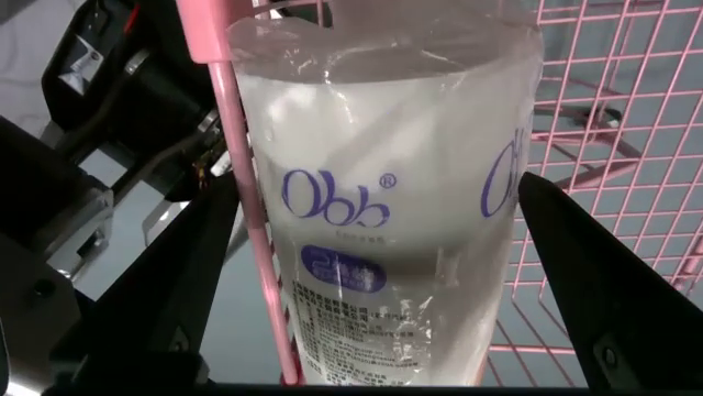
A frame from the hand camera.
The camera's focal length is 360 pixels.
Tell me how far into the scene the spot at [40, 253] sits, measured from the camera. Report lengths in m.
Looks like 0.261 m.
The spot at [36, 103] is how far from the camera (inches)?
24.0 in.
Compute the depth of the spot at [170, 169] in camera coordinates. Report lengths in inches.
I'd estimate 30.4 in.
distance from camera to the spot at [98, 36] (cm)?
The depth is 58.1 cm.
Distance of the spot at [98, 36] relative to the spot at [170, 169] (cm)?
roughly 27.9 cm
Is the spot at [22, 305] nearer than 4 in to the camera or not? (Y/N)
N
